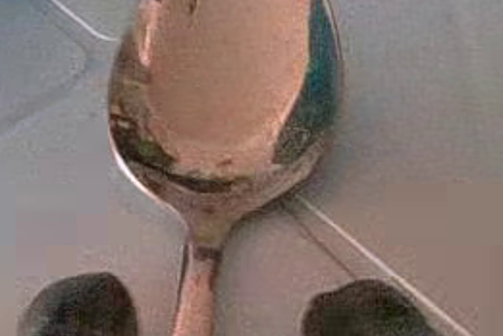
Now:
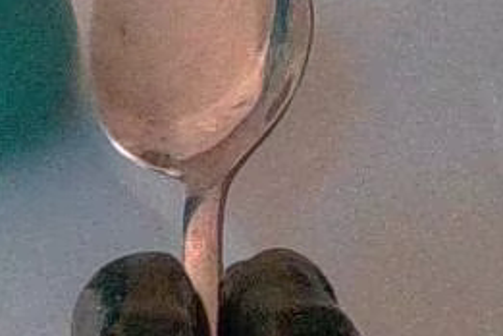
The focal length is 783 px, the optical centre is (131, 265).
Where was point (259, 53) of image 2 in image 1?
moved
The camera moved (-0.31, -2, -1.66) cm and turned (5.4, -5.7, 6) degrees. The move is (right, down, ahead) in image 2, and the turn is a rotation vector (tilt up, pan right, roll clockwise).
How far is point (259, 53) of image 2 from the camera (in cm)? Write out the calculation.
In image 1: it moved, so can't triangulate
Depth ≈ 12.0 cm
